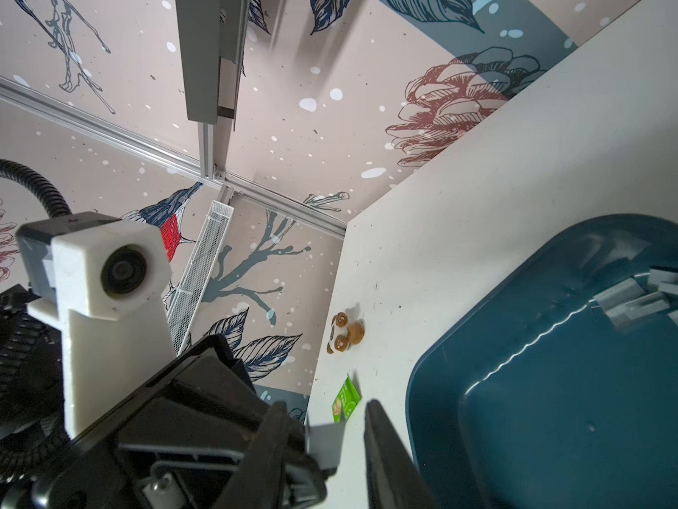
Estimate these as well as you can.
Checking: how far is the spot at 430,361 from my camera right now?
294 mm.
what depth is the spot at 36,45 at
519 mm.
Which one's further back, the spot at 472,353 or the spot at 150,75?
The spot at 150,75.
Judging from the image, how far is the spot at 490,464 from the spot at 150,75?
761 mm.
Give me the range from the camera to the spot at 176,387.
129 mm.
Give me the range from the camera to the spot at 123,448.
104 mm.
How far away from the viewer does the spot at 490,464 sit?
269 mm.
